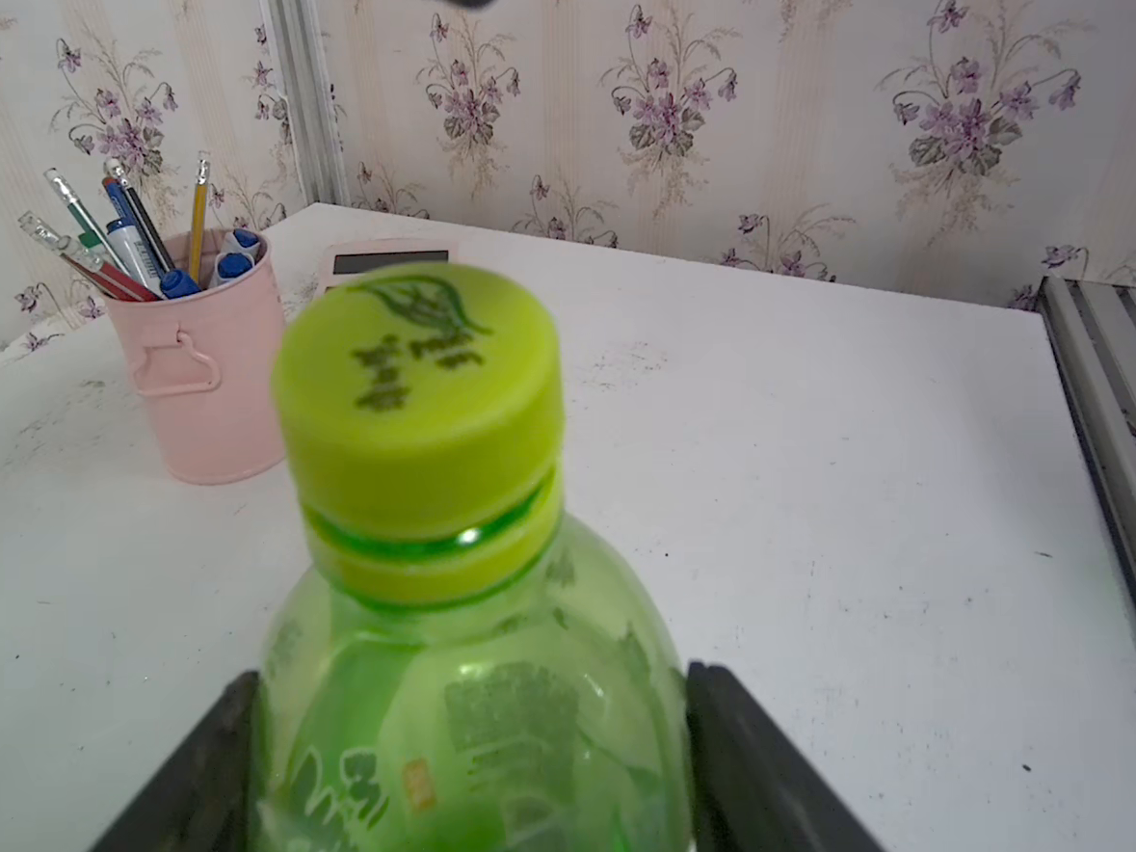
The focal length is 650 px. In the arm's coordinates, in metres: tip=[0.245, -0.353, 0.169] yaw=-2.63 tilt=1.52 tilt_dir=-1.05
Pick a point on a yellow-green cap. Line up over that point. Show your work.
Yellow-green cap: at (418, 396)
Going straight down, the gripper lands at: (487, 700)
Error right in the picture ≈ -0.004 m
Error up in the picture ≈ -0.006 m (as if seen from straight overhead; perspective puts the point's pixel above the landing spot)
Picture right, in the arm's axes = (cos(yaw), sin(yaw)) = (cos(-2.63), sin(-2.63)) = (-0.872, -0.490)
Picture up, in the arm's axes = (-sin(yaw), cos(yaw)) = (0.490, -0.872)
Move = error right · picture right + error up · picture up = -0.004 · (-0.872, -0.490) + (-0.006) · (0.490, -0.872) = (0.001, 0.007) m
Goal = tip + move = (0.245, -0.353) + (0.001, 0.007) = (0.246, -0.346) m
Distance to move = √(0.001² + 0.007²) = 0.007 m
Lined up before the move (within 0.02 m)? 0.007 < 0.02, so yes
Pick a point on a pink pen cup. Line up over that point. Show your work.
Pink pen cup: at (197, 372)
Going straight down, the gripper lands at: (487, 700)
Error right in the picture ≈ -0.161 m
Error up in the picture ≈ 0.234 m
Picture right, in the arm's axes = (cos(yaw), sin(yaw)) = (cos(-2.63), sin(-2.63)) = (-0.872, -0.490)
Picture up, in the arm's axes = (-sin(yaw), cos(yaw)) = (0.490, -0.872)
Move = error right · picture right + error up · picture up = -0.161 · (-0.872, -0.490) + 0.234 · (0.490, -0.872) = (0.255, -0.125) m
Goal = tip + move = (0.245, -0.353) + (0.255, -0.125) = (0.500, -0.478) m
Distance to move = √(0.255² + (-0.125)²) = 0.284 m
Lined up before the move (within 0.02 m)? 0.284 ≥ 0.02, so no
